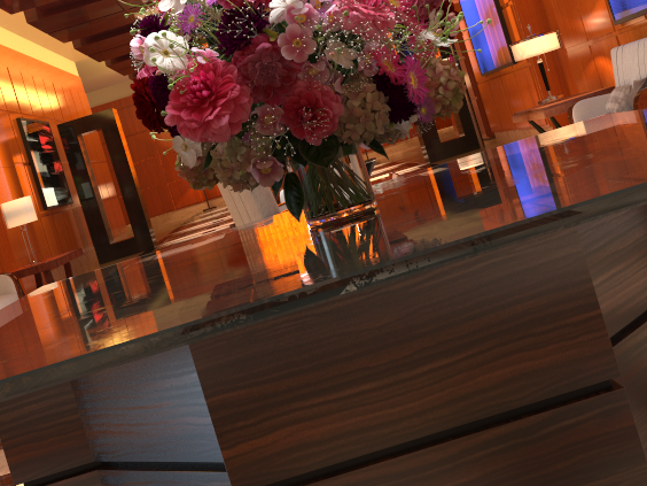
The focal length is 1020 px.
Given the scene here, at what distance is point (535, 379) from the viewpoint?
1.33 m

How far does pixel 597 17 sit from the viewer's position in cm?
974

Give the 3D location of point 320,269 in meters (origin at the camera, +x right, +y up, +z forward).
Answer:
(0.00, -0.03, 1.28)

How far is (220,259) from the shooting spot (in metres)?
1.88

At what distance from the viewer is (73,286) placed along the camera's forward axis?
7.66 feet

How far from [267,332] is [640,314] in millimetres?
634

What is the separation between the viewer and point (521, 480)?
1.34 meters

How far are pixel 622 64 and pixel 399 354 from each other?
26.0ft

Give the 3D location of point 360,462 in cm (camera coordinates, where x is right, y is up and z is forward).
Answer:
(5, -28, 134)

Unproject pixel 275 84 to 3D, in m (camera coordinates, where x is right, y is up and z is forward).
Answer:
(-0.08, 0.27, 1.72)

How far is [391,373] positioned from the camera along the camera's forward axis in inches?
52.1

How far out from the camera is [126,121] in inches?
1123

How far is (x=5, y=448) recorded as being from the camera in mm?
1709

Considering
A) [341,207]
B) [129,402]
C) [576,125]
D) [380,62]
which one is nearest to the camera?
[129,402]

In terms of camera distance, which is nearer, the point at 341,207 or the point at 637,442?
the point at 637,442

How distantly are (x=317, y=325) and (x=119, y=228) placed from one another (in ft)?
67.5

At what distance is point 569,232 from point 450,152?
16297 millimetres

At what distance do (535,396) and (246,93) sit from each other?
2.28 ft

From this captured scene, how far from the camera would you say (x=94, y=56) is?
16.1 metres

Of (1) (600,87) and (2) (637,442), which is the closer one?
(2) (637,442)

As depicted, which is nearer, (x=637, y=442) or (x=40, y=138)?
(x=637, y=442)

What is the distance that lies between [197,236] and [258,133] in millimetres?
15325

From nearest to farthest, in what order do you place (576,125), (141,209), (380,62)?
(380,62)
(576,125)
(141,209)
